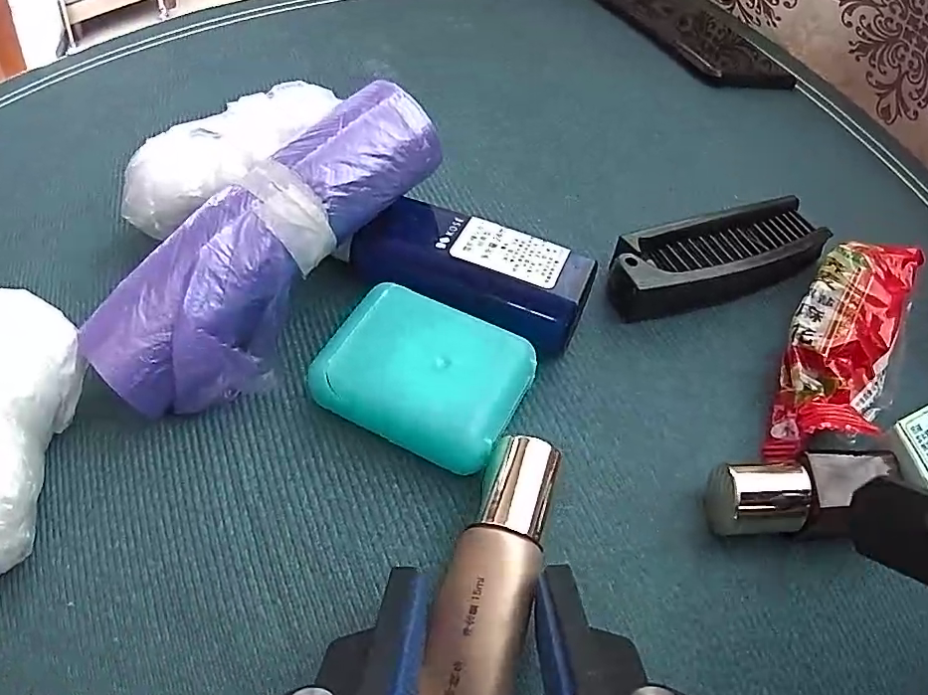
If a divider is placed between the purple bag roll and the black comb, on which side of it in the image does the black comb end up, right or left?
right
Suppose the purple bag roll gets towed away from the gold cosmetic tube. Which side of the purple bag roll is at the back, right or left?
right
Which arrow key, right or left, moves a cursor on this image from the black comb toward the gold cosmetic tube?
left
If the image were rotated a full 360 degrees, which side would the red snack packet at 841,342 be on, right or left?
right
If a sensor reports each object's distance from the lens in meters, which reading would be lower, the gold cosmetic tube or the black comb?
the gold cosmetic tube
